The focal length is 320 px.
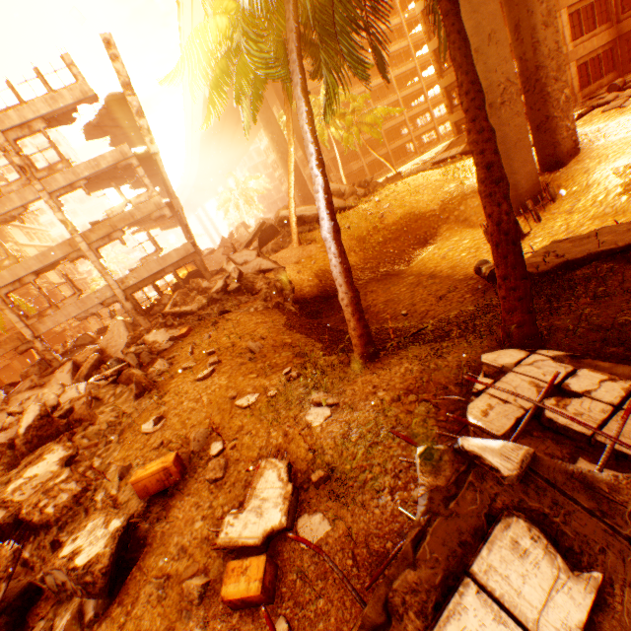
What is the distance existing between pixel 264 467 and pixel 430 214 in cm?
1725

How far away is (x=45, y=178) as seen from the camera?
16594 mm

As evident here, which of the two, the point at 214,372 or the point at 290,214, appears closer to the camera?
the point at 214,372

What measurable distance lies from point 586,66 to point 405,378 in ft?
95.1

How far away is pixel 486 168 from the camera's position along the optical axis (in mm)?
5004

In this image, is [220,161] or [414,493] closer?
[414,493]

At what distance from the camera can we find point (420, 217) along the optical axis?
18203 mm

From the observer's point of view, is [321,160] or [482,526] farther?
[321,160]

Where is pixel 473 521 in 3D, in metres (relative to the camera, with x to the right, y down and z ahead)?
(1.05, 1.37, 2.10)

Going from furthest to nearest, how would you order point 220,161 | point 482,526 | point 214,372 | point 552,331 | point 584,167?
point 220,161 > point 584,167 > point 214,372 > point 552,331 > point 482,526

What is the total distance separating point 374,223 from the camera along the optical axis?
18.9 meters

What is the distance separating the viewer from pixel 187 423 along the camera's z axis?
6.68 metres

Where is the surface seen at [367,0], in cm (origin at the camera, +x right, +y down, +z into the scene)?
(80, -486, 487)

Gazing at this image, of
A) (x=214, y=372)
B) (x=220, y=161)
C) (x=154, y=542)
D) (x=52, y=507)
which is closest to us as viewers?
(x=154, y=542)

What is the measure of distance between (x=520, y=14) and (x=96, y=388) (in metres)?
21.7

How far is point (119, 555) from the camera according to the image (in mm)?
4453

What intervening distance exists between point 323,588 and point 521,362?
3623 mm

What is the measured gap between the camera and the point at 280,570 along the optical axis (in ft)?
11.5

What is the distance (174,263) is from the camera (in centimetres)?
1958

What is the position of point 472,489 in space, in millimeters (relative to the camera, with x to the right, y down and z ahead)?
(1109, 1227, 2225)

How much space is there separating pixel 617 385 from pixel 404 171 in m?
39.1

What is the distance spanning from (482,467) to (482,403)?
5.68 feet

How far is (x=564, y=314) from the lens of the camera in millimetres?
5676
